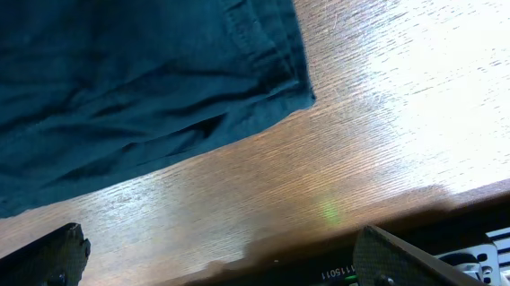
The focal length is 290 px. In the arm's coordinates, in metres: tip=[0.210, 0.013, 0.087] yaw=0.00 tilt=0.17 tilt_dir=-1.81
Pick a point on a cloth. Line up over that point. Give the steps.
Cloth: at (111, 72)
Spot straight below the gripper: (227, 103)
Error right in the picture ≈ -0.068 m
Error up in the picture ≈ 0.017 m
Picture right, in the arm's axes = (cos(yaw), sin(yaw)) = (cos(0.00), sin(0.00)) = (1.000, 0.000)
Picture up, in the arm's axes = (-sin(yaw), cos(yaw)) = (0.000, 1.000)
Move = error right · picture right + error up · picture up = -0.068 · (1.000, 0.000) + 0.017 · (0.000, 1.000) = (-0.068, 0.017) m
New position = tip + move = (0.210, 0.013) + (-0.068, 0.017) = (0.142, 0.030) m
Distance to move = √((-0.068)² + 0.017²) = 0.070 m
Already lined up (within 0.02 m)? 0.070 ≥ 0.02, so no
